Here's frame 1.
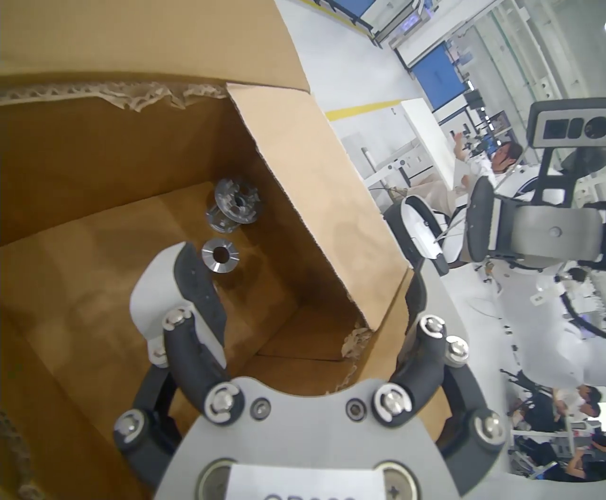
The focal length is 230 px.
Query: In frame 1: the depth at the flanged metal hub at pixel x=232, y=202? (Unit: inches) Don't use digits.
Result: ten inches
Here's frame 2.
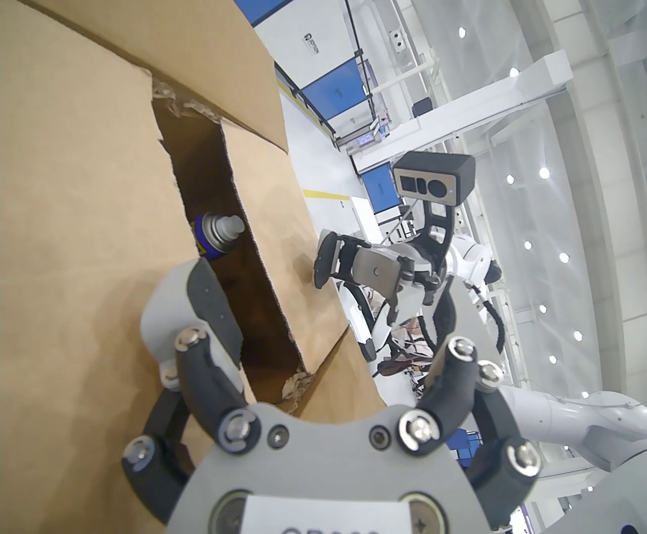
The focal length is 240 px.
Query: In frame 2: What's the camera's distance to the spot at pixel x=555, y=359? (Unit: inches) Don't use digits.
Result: two hundred fifteen inches
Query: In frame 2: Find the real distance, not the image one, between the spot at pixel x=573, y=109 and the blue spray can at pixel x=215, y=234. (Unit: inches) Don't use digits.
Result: two hundred twenty-six inches
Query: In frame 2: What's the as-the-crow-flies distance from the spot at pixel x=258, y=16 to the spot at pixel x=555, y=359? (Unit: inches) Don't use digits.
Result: three hundred thirty inches
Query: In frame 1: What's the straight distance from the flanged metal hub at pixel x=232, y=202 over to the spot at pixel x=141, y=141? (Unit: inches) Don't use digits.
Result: four inches
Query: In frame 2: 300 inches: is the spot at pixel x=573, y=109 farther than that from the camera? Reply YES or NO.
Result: NO
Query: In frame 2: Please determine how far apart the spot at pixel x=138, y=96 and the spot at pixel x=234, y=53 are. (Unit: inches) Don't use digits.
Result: five inches
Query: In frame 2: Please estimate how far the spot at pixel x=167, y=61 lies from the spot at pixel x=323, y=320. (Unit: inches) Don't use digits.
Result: ten inches
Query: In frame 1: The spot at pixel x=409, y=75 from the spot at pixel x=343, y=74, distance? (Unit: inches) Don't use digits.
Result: one hundred twenty-seven inches
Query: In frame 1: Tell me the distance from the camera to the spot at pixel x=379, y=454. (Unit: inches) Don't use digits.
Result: two inches
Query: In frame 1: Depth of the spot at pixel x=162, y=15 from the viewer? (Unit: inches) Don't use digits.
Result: five inches
